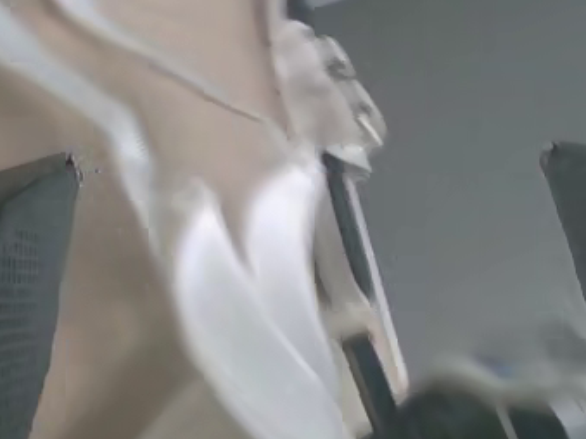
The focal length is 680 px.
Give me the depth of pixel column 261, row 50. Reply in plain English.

I'd estimate 51 cm.

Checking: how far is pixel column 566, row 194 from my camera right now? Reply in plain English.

It's about 10 cm away.

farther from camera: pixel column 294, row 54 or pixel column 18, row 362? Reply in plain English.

Pixel column 294, row 54 is further.

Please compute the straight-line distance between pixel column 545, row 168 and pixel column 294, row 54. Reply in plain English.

44 cm

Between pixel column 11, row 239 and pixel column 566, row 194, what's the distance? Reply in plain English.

It's about 8 cm.

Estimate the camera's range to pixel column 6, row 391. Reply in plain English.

It's roughly 8 cm from the lens.

